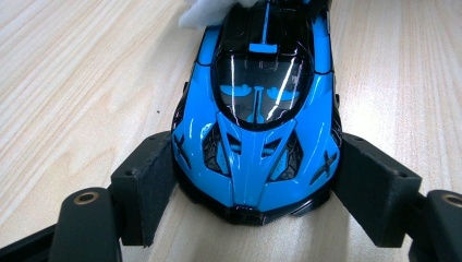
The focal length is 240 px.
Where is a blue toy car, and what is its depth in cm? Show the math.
Location: (257, 128)
Opposite edges: (173, 120), (337, 106)
Span in the image = sqrt((337 - 173)^2 + (120 - 106)^2) = 165 px
True span ≈ 6.0 cm
Depth = focal length * true span / span in the image = 240 * 6.0 / 165 = 8.7 cm
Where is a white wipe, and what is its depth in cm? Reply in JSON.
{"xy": [206, 13], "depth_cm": 10.1}
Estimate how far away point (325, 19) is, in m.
0.10
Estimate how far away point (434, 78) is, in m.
0.13
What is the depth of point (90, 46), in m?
0.15
